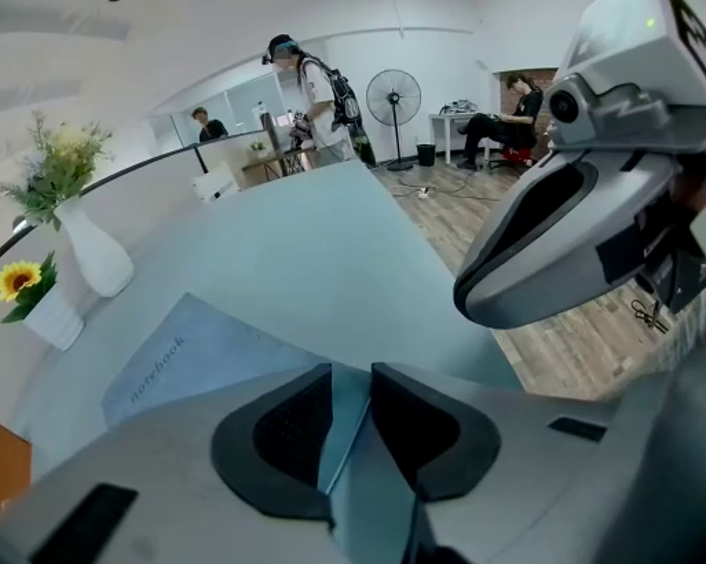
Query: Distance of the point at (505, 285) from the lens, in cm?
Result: About 7.3 cm.
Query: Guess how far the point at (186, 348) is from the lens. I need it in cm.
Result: Estimated at 13.4 cm.
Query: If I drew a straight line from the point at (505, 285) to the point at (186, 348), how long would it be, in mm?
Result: I get 206 mm.
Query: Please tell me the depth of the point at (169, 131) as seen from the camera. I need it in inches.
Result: Approximately 96.3 in.
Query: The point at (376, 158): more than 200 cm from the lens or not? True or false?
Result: true
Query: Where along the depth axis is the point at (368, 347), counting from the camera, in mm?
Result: Approximately 136 mm.
